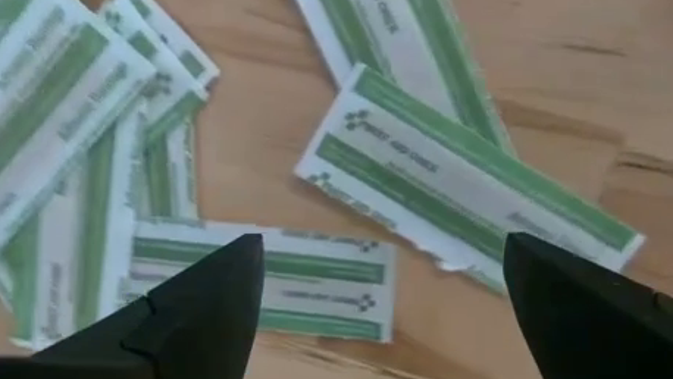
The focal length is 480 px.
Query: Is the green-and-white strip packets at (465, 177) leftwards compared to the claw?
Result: no
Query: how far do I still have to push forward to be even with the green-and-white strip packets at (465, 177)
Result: That'd be 2.5 centimeters.
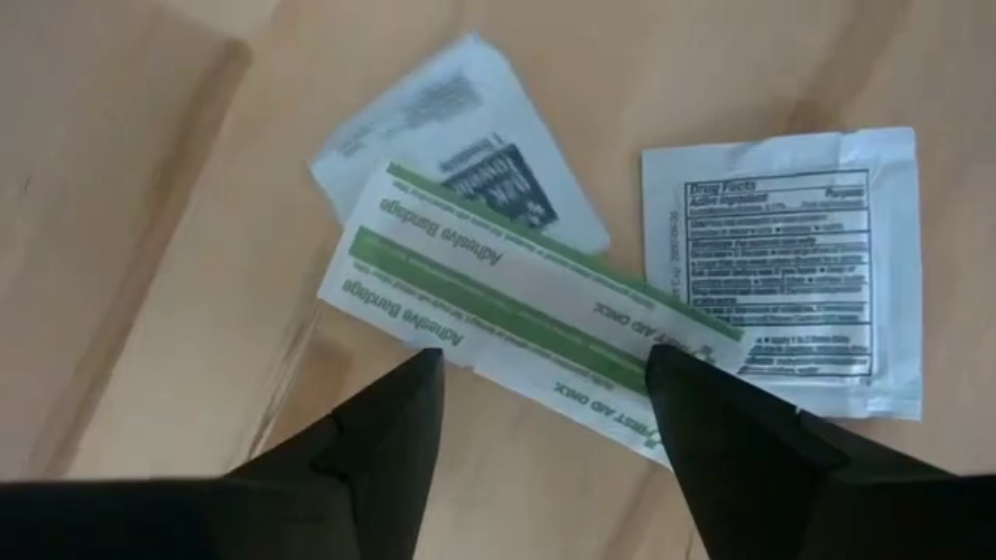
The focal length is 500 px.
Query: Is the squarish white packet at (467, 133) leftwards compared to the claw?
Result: yes
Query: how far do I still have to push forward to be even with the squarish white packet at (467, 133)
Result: That'd be 2.0 centimeters.
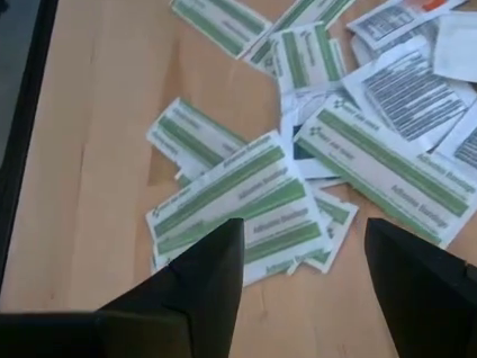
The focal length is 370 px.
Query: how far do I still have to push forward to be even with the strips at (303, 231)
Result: That'd be 5.7 centimeters.
